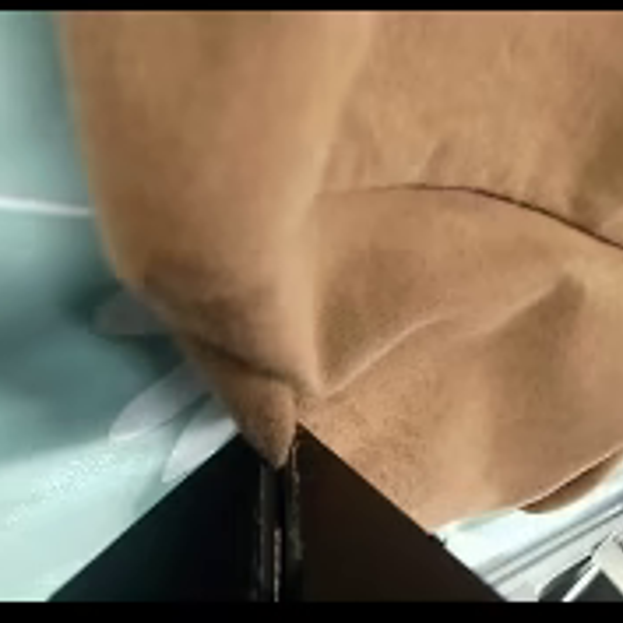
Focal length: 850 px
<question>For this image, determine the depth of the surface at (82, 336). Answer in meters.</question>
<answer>0.122</answer>
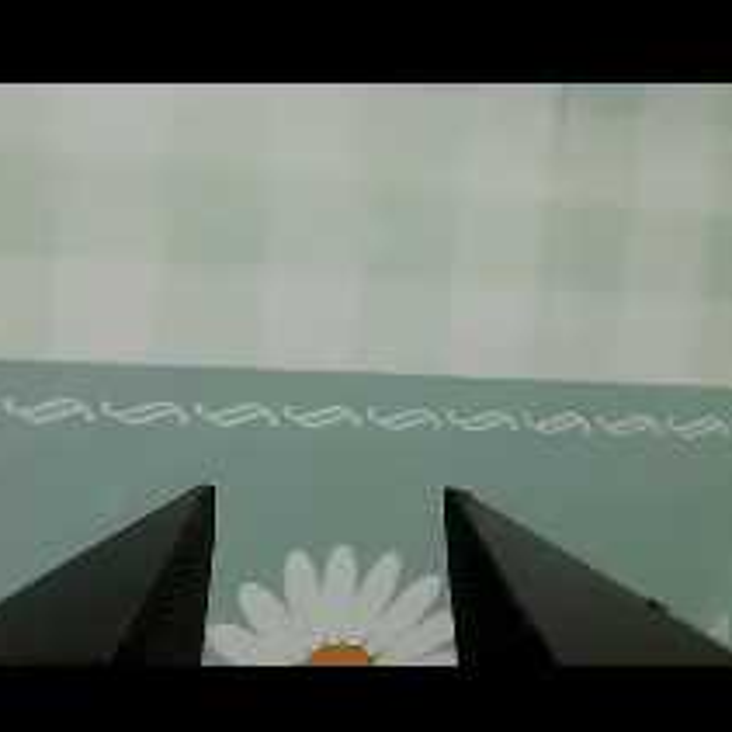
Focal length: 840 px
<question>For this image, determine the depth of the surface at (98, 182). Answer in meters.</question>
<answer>0.306</answer>
